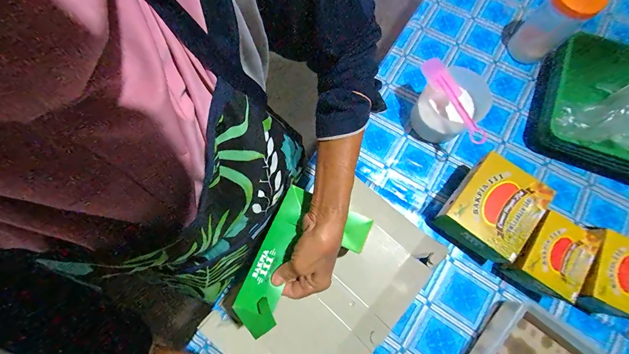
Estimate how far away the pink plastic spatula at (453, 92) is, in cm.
52.7
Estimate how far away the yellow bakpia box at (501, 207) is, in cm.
51.7
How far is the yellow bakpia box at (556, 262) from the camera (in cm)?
48.7
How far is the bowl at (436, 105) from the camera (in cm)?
58.9
